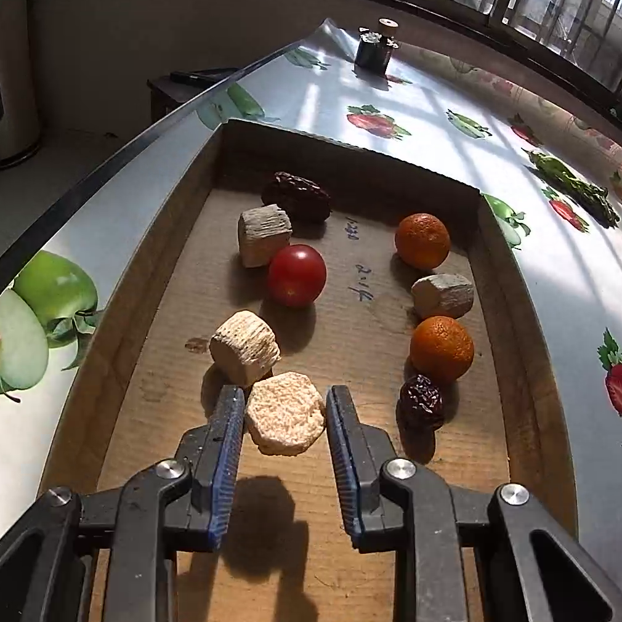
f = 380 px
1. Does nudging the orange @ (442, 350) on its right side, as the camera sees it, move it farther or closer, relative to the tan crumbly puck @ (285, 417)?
closer
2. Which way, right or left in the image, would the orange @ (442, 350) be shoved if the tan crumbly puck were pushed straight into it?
right
